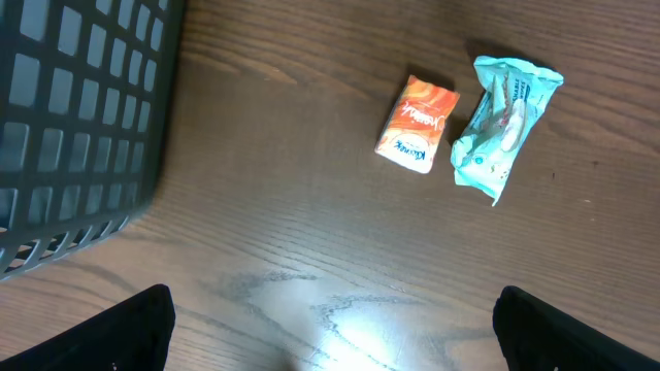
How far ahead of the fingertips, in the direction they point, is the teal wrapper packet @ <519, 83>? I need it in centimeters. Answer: 20.9 centimeters.
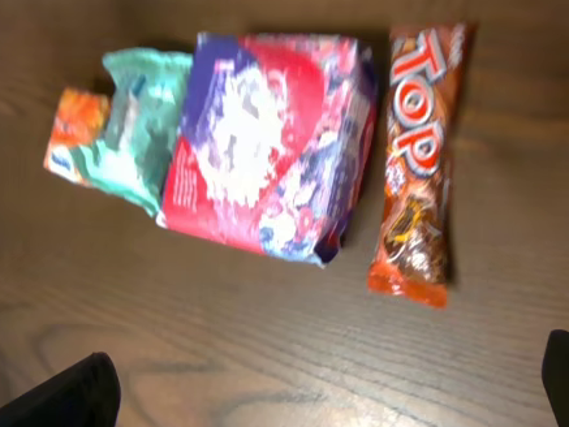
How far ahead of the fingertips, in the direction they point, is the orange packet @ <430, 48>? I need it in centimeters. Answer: 20.4 centimeters.
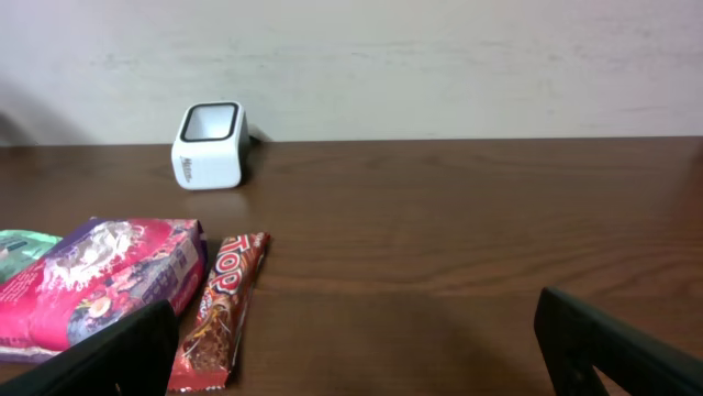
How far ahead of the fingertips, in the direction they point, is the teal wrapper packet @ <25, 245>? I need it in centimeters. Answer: 20.8 centimeters.
